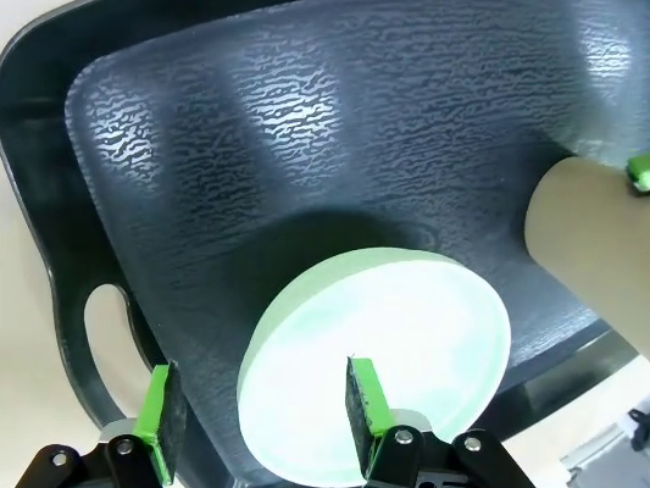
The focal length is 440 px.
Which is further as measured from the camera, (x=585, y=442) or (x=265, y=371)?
(x=585, y=442)

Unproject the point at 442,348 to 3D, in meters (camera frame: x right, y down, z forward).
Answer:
(0.050, 0.044, 0.180)

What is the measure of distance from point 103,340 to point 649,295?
0.233 m

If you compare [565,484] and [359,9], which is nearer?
[359,9]

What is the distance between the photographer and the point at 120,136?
152mm

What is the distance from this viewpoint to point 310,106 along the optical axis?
0.560 feet

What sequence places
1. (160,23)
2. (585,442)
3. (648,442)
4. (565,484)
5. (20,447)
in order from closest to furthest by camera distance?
(160,23) < (20,447) < (585,442) < (565,484) < (648,442)

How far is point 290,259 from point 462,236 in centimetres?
8.8

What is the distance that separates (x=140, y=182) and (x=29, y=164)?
4.5cm

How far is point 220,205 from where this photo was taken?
174mm

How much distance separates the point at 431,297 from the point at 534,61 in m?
0.132

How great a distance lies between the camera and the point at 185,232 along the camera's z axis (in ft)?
0.571

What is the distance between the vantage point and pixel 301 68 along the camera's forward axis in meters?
0.164

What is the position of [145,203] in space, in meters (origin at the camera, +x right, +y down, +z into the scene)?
(-0.070, -0.017, 0.164)

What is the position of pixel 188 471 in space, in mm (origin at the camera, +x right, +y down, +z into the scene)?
(-69, 118, 201)

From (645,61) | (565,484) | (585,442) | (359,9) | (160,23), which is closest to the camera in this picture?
(160,23)

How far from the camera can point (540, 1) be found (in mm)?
181

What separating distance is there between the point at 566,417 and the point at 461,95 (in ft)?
1.028

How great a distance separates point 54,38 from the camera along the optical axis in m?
0.115

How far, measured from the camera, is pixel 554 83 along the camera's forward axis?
20.0 cm

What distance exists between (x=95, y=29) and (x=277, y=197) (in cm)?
9.7

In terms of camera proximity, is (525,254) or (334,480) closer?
(334,480)

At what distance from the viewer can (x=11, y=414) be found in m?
0.181
